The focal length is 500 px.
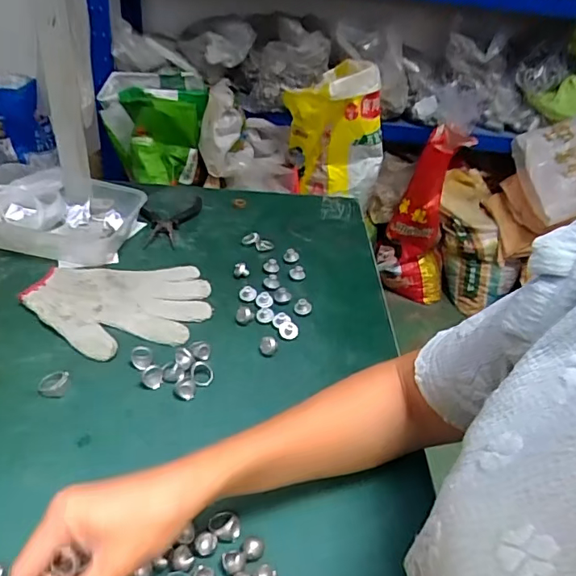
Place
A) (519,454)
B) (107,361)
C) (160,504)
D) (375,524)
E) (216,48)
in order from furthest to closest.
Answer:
(216,48), (107,361), (375,524), (160,504), (519,454)

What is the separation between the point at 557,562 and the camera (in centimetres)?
20.2

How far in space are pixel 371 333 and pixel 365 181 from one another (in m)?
1.185

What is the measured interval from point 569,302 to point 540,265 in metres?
0.028

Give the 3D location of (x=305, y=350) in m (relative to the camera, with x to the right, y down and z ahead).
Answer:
(0.020, 0.070, 0.559)

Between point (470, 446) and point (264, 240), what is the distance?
1.597 ft

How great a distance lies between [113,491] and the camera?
0.302 m

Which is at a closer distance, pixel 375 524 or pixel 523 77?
pixel 375 524

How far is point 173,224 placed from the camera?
73.1 centimetres

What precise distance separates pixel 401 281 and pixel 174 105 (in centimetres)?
103.3

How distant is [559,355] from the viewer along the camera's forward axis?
0.252m

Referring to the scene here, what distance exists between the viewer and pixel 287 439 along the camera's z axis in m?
0.358

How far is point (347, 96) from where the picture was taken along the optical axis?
4.832 feet

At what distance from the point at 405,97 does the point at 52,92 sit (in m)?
1.432

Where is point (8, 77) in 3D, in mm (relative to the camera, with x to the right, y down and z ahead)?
(-1161, -877, 2065)

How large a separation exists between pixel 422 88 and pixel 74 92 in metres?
1.507

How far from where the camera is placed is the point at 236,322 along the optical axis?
57.3cm

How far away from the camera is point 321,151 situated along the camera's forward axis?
66.31 inches

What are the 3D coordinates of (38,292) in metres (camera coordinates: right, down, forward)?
(-0.289, 0.005, 0.574)

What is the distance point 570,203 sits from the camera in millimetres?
1609

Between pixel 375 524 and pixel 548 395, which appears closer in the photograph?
pixel 548 395

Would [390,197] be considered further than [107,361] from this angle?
Yes

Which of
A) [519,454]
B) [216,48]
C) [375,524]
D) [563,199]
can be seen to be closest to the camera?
[519,454]
